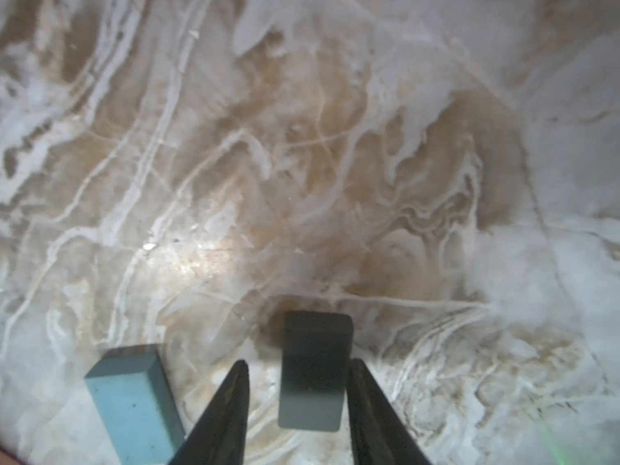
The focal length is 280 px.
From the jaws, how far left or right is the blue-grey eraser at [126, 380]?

left by 65 mm

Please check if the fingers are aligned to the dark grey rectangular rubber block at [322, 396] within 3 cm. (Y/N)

Y

